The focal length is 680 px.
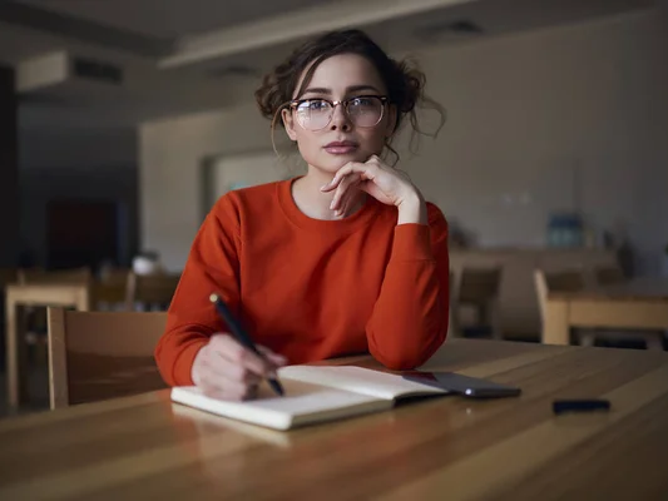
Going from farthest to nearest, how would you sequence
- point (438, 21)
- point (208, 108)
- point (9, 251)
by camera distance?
point (208, 108) > point (9, 251) > point (438, 21)

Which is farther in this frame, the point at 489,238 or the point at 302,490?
the point at 489,238

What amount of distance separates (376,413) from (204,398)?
18 cm

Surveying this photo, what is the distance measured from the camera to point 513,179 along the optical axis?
620cm

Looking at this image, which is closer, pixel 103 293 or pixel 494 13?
pixel 103 293

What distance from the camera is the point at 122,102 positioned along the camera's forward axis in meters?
7.71

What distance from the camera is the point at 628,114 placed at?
18.6 ft

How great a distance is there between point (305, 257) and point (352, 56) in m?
0.36

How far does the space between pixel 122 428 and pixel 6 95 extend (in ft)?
23.3

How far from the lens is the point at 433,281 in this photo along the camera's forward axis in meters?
1.09

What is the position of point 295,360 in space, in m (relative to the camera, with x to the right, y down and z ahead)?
(-0.07, 0.19, 1.15)

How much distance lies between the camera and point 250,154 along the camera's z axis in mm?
8394

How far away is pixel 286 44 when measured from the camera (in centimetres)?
607

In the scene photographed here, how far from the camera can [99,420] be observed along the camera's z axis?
2.20 feet

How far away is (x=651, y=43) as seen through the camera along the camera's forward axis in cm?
555

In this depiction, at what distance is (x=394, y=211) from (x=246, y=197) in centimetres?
28

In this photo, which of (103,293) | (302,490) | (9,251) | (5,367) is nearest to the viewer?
(302,490)

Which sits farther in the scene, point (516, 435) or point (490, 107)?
point (490, 107)

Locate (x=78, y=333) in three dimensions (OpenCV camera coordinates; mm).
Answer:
(-401, 131, 1056)

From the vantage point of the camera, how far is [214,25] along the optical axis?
603cm

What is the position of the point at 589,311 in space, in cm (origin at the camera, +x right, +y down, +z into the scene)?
(75, 18, 200)

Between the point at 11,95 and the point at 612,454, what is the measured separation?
7.40 metres

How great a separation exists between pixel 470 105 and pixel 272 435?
619 cm
